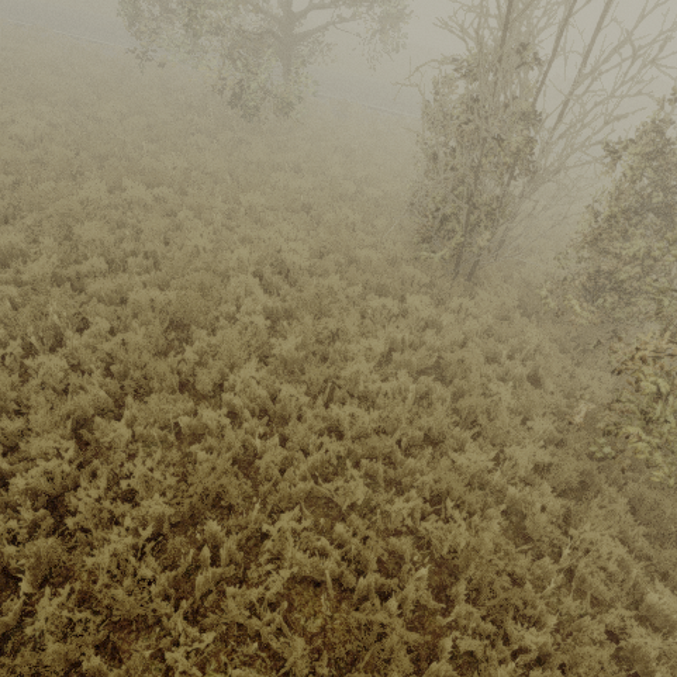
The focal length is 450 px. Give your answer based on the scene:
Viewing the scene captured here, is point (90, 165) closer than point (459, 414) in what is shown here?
No

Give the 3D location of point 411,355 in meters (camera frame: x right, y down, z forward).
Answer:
(1.24, 0.28, 7.38)

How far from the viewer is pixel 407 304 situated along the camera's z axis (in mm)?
8276

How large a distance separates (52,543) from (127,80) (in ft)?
60.0

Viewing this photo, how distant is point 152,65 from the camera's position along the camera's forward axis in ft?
63.5

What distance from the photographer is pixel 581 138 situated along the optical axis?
24.9 metres

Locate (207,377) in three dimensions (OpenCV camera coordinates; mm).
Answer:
(-1747, 541, 6249)

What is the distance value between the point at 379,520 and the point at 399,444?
1342 millimetres

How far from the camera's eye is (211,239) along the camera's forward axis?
32.0 ft

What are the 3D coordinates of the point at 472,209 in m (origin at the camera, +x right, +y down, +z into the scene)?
(2.80, -2.67, 9.19)

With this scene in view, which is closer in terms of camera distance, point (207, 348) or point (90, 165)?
point (207, 348)

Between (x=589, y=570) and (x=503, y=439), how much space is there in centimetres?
195

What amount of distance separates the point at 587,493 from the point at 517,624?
240 centimetres

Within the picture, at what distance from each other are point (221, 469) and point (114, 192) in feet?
27.2

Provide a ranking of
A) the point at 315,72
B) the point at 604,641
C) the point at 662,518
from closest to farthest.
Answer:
the point at 604,641 → the point at 662,518 → the point at 315,72

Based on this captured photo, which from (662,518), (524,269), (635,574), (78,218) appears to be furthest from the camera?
(524,269)

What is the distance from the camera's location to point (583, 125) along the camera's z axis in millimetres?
8353

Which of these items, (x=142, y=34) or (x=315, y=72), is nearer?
(x=142, y=34)

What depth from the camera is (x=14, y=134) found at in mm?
11879

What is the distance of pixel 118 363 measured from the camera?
6.42m

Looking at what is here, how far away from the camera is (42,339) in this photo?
22.4 ft

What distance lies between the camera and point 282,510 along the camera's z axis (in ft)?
17.5

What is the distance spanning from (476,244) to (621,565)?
6.36 m
